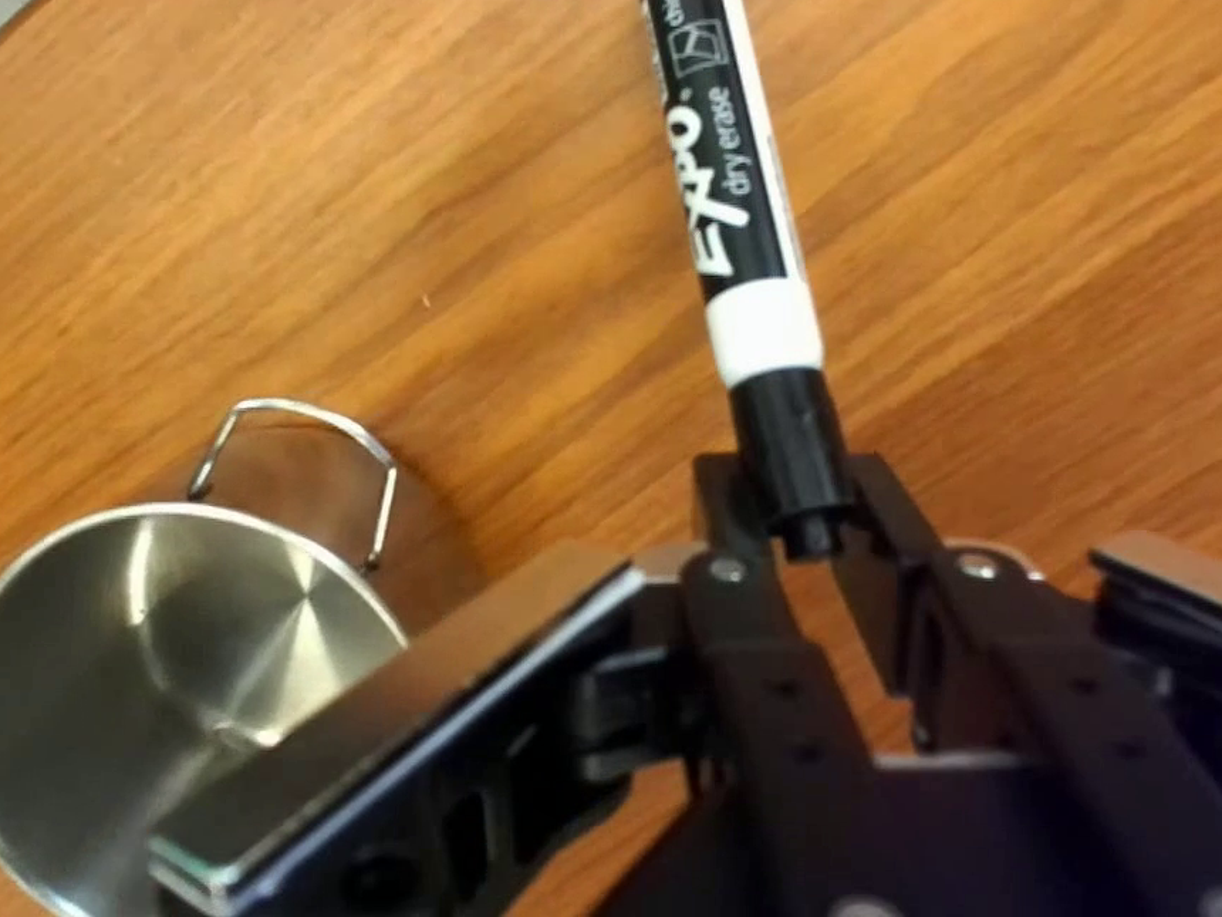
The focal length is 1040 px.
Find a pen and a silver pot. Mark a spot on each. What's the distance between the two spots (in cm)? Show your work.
Pen: pixel (715, 108), depth ~ 16.7 cm
Silver pot: pixel (178, 623), depth ~ 26.3 cm
Gap across the image ~ 16.3 cm
Depth gap = 26.3 - 16.7 = 9.6 cm
Straight-line distance = sqrt(gap across the image**2 + depth gap**2) = sqrt(16.3**2 + 9.6**2) = 18.9 cm
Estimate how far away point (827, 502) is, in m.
0.150
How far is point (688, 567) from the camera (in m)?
0.128
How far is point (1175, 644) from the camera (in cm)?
11.3
